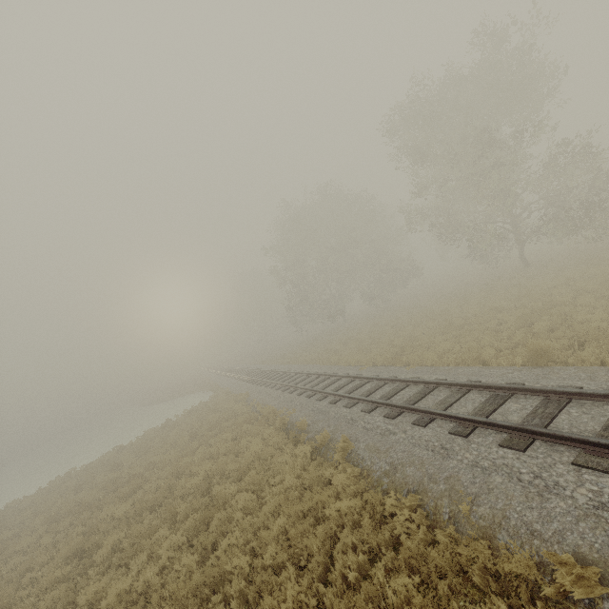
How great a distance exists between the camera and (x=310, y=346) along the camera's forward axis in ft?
111

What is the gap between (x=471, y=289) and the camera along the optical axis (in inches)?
977

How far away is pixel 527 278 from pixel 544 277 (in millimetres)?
2120

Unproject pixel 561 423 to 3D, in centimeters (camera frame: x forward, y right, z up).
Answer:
(593, 501, -232)

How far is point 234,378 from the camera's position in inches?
1273

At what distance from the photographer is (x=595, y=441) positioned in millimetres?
4930

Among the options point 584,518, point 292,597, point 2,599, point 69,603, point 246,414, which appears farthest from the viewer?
point 246,414

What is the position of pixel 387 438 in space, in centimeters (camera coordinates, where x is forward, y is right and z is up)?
(841, 230, -369)

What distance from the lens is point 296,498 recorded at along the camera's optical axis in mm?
8148

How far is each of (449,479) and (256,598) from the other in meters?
4.25

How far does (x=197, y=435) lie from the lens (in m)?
18.0

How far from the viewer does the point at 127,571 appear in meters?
8.30

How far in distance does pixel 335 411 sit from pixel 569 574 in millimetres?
8228

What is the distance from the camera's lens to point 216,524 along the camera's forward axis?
791cm

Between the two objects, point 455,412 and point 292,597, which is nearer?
point 292,597

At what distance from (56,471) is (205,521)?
3410 cm

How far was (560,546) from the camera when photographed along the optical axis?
13.3 feet

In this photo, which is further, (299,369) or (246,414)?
(299,369)

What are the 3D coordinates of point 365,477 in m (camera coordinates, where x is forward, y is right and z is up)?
(7.49, 1.51, -4.25)

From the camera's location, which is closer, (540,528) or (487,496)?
(540,528)

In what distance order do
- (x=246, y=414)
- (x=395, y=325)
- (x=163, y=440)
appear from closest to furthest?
1. (x=246, y=414)
2. (x=163, y=440)
3. (x=395, y=325)
